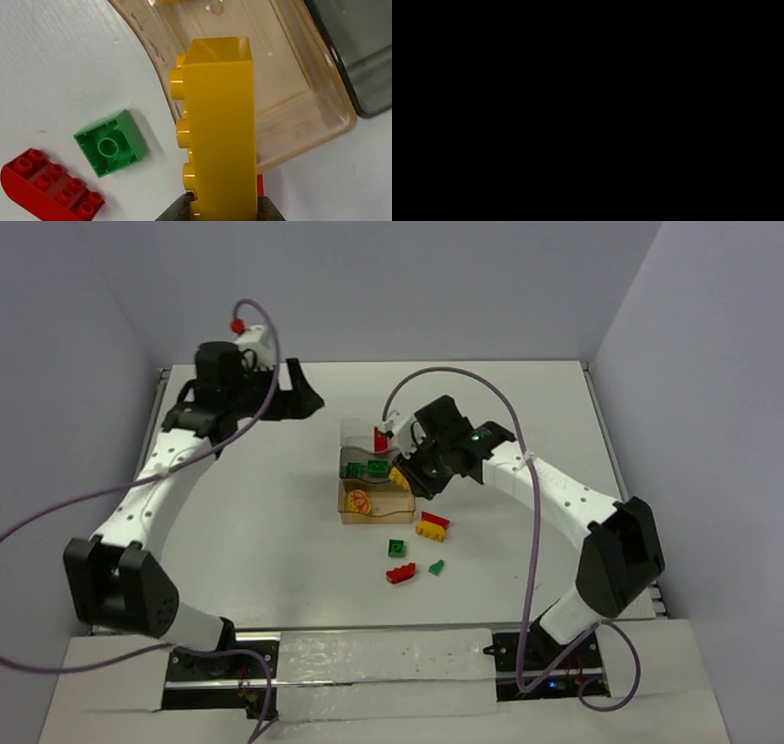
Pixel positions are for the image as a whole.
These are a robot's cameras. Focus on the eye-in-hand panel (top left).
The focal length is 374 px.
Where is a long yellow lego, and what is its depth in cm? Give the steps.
Position in the image: (222, 141)
Edge pixels: (188, 151), (256, 148)
Size in pixels = sqrt((256 - 188)^2 + (151 - 148)^2) = 68 px
Physical size: about 2.1 cm
Depth = focal length * physical size / size in pixels = 374 * 2.1 / 68 = 11.5 cm
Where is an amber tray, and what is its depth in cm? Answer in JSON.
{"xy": [297, 92], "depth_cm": 23.7}
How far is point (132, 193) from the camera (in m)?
0.268
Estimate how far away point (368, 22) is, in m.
0.220
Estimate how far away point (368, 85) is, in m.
0.204
